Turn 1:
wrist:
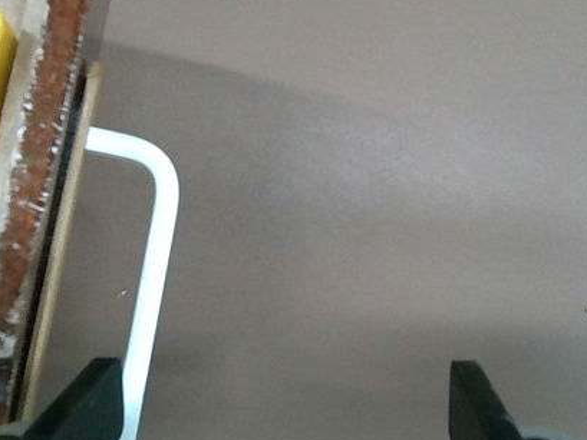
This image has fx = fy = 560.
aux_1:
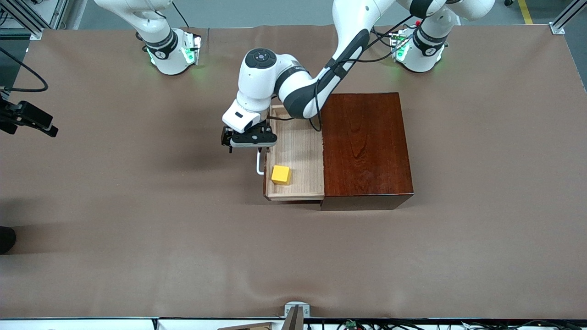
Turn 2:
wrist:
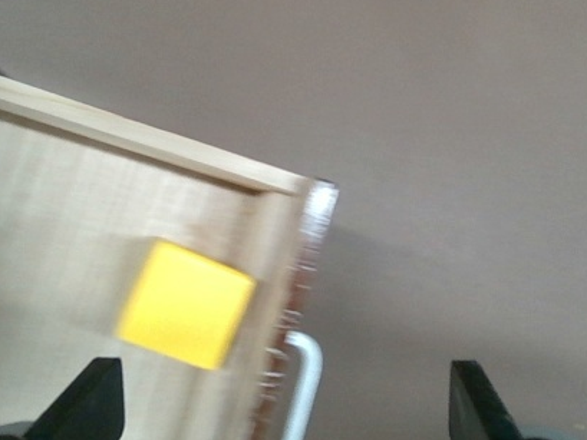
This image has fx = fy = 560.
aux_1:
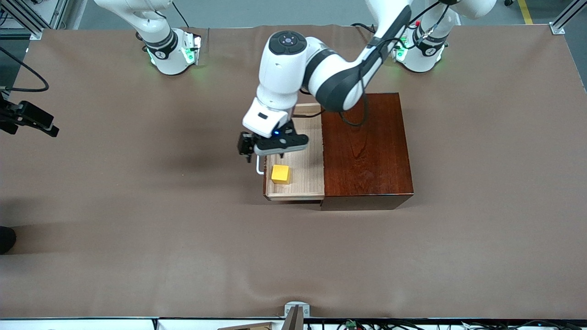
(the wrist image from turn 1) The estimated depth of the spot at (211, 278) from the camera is 12.7 inches.
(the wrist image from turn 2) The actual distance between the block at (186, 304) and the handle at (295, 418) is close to 8.6 inches.
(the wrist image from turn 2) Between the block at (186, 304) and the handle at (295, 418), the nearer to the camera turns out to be the block.
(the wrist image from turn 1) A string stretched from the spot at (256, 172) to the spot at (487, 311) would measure 7.1 inches.
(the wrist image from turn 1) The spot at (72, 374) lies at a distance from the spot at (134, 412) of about 1.5 inches.
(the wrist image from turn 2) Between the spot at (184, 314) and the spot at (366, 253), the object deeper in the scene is the spot at (366, 253).
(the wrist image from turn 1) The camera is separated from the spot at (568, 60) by 15.3 inches.
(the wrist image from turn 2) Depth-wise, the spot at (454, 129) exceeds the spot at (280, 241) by 7.9 inches.
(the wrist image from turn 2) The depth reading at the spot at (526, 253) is 19.5 inches.
